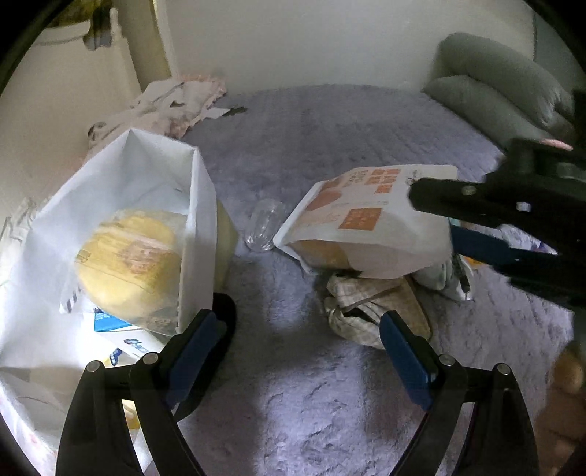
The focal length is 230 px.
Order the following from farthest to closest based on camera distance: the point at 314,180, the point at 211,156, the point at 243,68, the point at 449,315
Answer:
the point at 243,68
the point at 211,156
the point at 314,180
the point at 449,315

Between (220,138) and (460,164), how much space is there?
22.08 inches

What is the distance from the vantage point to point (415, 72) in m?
0.67

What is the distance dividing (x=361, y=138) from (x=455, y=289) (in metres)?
0.36

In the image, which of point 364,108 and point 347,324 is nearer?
point 347,324

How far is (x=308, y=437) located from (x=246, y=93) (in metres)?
1.06

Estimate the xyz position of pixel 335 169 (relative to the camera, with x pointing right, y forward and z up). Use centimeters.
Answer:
(6.4, 35.7, 13.5)

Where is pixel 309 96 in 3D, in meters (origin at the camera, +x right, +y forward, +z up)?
(0.042, 0.649, 0.527)

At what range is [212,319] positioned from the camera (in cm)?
10.5

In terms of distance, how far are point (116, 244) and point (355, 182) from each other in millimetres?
204

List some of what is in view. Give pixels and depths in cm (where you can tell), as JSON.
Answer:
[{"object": "clear plastic cup", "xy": [264, 227]}, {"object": "open white bag", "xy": [110, 205], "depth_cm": 19.1}, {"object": "checked cloth", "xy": [370, 308], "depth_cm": 17.7}, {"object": "round yellow pack", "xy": [128, 260], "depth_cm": 12.1}]

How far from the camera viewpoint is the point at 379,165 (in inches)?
14.24

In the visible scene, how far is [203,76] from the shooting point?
2.327ft

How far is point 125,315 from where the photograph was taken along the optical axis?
10.7 centimetres

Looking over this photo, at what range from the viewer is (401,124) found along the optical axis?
485 millimetres

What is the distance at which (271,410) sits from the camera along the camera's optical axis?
0.16 meters

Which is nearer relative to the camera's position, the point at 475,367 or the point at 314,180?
the point at 475,367

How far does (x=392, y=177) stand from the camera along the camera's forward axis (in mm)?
171
